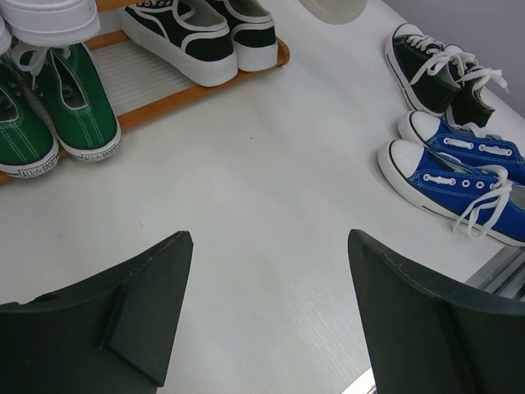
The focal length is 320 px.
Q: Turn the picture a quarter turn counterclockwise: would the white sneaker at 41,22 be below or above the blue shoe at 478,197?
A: below
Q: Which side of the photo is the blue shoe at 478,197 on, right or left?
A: right
